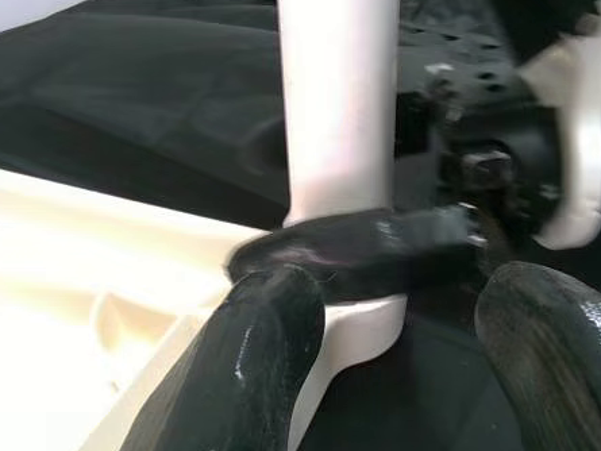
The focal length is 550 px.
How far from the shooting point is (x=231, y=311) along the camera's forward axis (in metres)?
0.078

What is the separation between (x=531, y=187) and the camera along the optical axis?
0.531 feet

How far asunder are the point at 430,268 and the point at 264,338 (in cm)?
7.1

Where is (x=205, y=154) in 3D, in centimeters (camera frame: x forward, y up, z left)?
(31.9, 4.0, 5.3)

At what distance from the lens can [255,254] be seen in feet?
0.482

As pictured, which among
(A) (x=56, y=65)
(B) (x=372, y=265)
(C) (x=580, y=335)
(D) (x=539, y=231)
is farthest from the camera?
(A) (x=56, y=65)

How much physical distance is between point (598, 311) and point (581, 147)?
0.106m

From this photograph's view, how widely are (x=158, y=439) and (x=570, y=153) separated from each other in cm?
14.5

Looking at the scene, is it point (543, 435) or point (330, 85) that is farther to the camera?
point (330, 85)

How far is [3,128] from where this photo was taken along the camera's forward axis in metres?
0.362

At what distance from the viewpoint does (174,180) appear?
0.306 m

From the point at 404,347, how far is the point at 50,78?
1.026 ft

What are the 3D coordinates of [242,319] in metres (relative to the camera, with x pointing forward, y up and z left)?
(0.074, -0.013, 0.008)

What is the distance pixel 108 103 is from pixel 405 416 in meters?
0.278

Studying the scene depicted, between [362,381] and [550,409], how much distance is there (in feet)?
0.470

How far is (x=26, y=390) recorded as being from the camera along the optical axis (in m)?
0.208

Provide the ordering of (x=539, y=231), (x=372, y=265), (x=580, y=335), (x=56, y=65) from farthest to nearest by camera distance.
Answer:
(x=56, y=65) → (x=539, y=231) → (x=372, y=265) → (x=580, y=335)

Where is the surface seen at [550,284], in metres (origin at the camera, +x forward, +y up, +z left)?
(0.076, -0.008, -0.036)

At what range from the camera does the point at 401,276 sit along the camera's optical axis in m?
0.131

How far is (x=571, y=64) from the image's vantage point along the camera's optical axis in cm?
15.1

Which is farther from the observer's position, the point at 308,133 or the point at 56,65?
the point at 56,65

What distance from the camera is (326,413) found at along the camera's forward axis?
0.198 metres

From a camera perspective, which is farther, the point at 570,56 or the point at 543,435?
the point at 570,56
